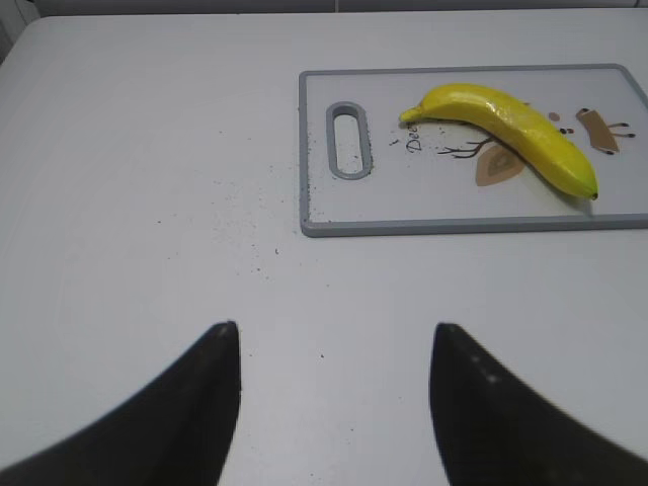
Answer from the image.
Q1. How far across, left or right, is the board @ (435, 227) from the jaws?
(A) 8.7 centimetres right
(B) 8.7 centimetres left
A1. (A)

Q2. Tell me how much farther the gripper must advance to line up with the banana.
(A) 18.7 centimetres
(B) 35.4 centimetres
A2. (B)

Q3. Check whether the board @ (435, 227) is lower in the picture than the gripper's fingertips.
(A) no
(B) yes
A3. (A)

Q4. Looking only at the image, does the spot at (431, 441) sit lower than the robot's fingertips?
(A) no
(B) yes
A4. (B)

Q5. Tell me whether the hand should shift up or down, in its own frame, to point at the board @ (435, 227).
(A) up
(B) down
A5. (B)

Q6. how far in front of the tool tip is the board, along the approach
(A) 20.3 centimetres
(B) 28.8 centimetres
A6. (B)

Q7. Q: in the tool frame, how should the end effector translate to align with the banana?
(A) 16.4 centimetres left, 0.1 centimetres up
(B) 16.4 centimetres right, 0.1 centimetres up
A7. (B)

